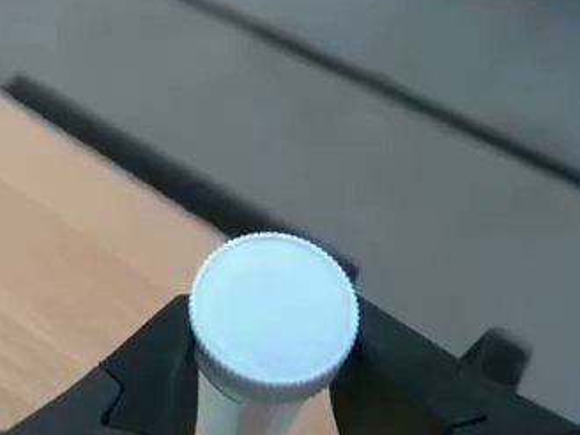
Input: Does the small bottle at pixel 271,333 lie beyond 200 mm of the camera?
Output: no
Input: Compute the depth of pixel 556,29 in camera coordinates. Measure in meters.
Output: about 2.194 m
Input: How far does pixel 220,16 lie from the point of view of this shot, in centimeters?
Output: about 199.3 cm
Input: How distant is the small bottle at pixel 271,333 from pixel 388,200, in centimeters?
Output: about 148.1 cm
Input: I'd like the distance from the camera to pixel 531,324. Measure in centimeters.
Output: about 137.0 cm
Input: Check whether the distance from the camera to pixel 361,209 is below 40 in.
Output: no
